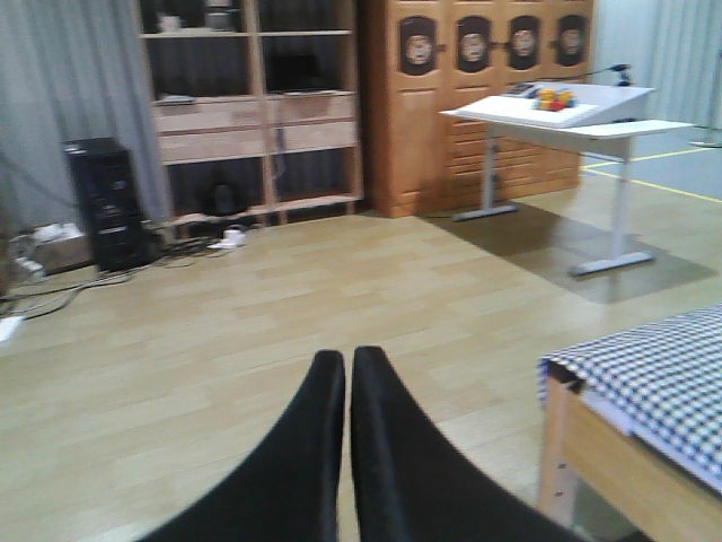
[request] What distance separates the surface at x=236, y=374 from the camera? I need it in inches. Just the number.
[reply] 73.4
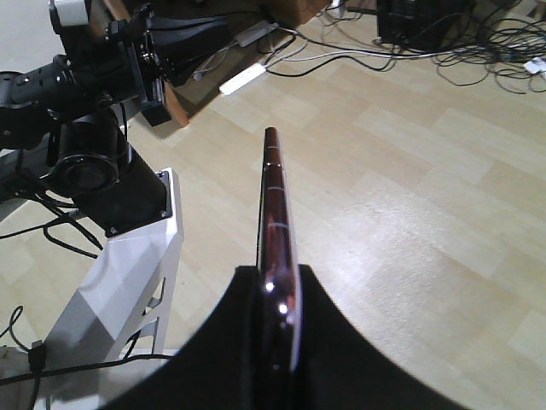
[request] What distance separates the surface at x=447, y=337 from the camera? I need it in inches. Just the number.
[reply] 42.6
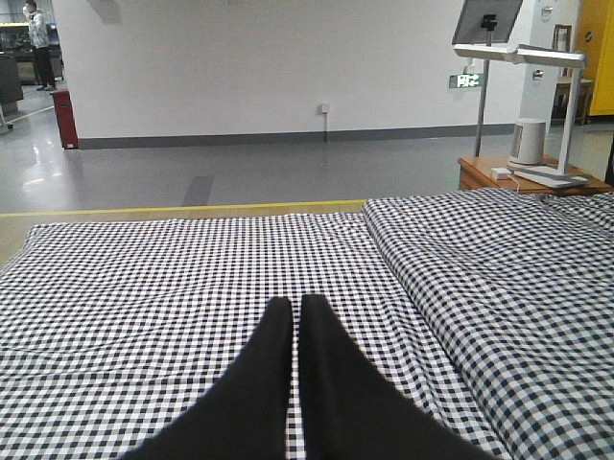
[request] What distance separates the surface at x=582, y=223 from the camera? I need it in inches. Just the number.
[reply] 46.4
